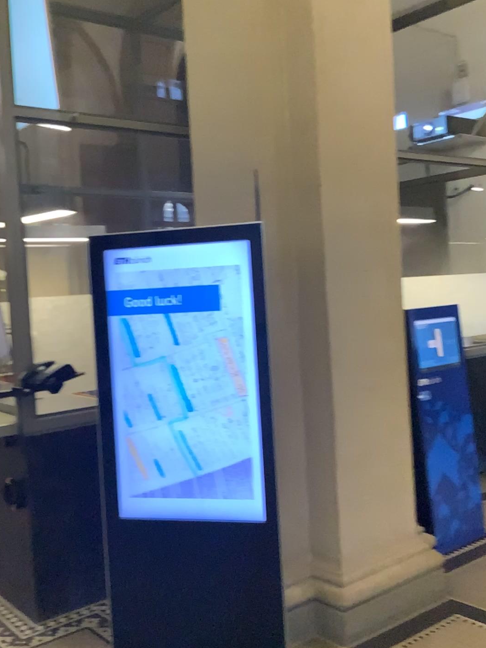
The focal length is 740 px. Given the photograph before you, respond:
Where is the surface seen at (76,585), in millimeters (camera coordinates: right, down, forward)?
(-828, 1299, 3699)

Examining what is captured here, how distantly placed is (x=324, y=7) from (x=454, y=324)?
2.01 metres

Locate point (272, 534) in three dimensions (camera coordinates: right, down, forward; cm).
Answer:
(11, 81, 286)

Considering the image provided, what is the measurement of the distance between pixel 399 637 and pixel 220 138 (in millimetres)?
2368

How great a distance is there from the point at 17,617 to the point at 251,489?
1.53 m

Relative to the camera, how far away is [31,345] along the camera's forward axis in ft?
12.0

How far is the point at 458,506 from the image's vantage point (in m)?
4.22

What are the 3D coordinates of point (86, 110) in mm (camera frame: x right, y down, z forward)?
(-881, -1200, 4119)

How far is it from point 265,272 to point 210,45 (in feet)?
3.63

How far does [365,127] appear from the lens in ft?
11.2

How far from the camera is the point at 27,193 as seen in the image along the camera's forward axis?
368 centimetres

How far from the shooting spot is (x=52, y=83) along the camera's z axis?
3.81 meters

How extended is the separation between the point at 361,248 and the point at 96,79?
187 cm

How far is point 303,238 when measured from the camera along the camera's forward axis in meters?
3.27

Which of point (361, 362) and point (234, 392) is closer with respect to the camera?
point (234, 392)

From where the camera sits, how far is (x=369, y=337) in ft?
11.4

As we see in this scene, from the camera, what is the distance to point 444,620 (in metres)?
3.32

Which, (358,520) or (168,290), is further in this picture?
(358,520)

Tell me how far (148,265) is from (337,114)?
111 centimetres

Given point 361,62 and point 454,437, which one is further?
point 454,437

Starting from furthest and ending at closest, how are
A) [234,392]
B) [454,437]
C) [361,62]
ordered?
[454,437] → [361,62] → [234,392]

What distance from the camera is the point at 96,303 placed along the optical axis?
311 cm

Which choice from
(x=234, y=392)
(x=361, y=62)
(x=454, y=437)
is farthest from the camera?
(x=454, y=437)
